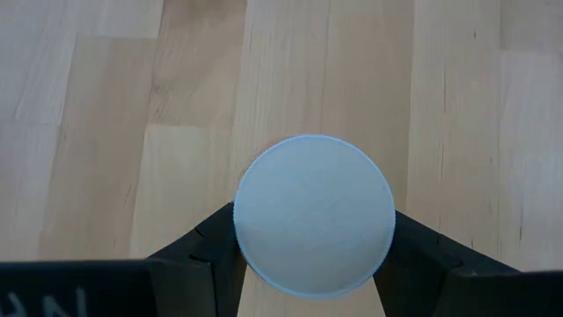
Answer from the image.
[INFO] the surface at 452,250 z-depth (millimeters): 66
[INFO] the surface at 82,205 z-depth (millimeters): 149
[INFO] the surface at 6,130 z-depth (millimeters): 154
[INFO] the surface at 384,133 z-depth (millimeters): 149
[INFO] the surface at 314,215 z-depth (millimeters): 80
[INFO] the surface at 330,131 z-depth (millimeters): 150
